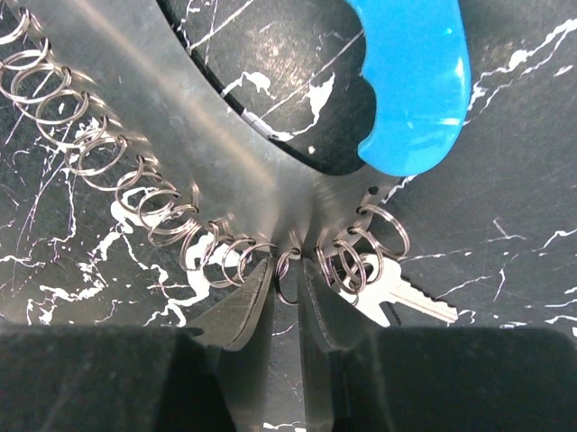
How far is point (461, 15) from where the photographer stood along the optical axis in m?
0.085

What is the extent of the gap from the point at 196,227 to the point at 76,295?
0.117 metres

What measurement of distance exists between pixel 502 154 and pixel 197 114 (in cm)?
10.2

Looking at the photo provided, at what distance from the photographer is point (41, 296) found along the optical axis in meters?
0.228

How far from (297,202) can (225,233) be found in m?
0.039

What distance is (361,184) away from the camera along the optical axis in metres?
0.125

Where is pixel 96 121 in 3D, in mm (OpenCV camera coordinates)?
(-75, -39, 138)

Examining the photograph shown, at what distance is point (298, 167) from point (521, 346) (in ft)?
0.333

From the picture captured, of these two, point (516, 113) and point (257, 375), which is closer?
point (257, 375)

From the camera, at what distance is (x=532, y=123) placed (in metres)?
0.102

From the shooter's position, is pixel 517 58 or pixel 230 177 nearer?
pixel 517 58

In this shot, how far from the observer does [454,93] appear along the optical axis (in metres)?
0.092

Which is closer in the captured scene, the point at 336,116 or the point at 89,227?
the point at 336,116

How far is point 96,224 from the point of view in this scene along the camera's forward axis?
174 mm

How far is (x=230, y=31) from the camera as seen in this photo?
10.7 centimetres

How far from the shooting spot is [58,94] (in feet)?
0.442

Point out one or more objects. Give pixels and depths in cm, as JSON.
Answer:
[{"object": "bare silver key", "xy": [407, 293], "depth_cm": 15.1}, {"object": "bright blue clip", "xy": [410, 80], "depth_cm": 9.4}]

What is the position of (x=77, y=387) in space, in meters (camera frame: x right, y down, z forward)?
(-0.018, 0.014, 0.030)
